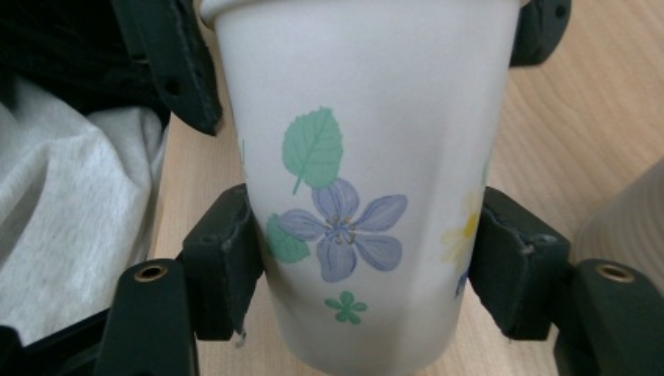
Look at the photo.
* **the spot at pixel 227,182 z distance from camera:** 0.21 meters
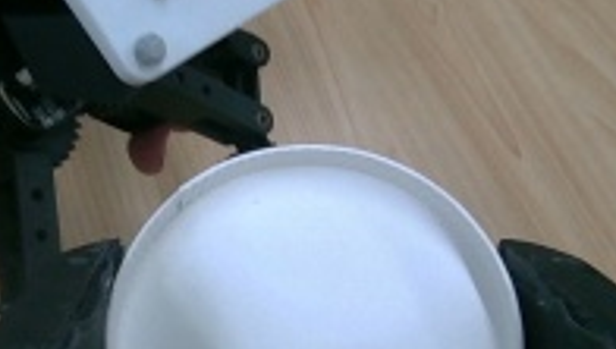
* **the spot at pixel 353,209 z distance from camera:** 0.09 meters
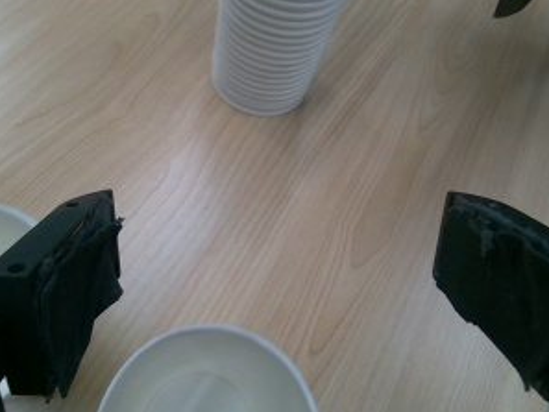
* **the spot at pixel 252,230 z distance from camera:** 0.24 meters
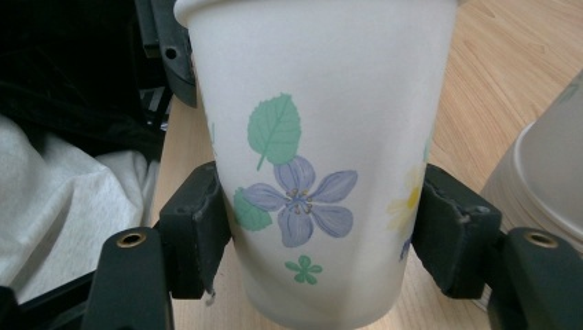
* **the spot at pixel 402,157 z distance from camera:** 0.07 meters
